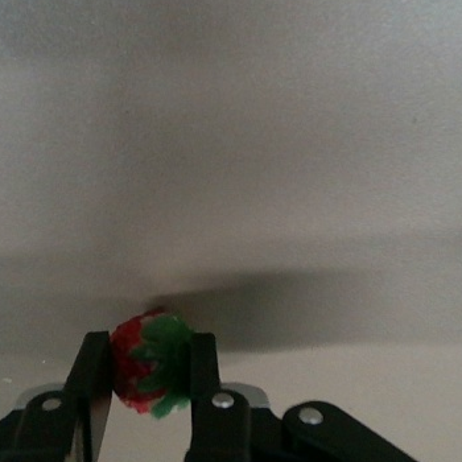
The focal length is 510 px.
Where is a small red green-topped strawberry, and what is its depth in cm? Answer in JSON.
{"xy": [149, 345], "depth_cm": 14.7}
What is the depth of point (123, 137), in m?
0.145
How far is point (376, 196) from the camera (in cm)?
14.4
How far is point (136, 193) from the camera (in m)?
0.152
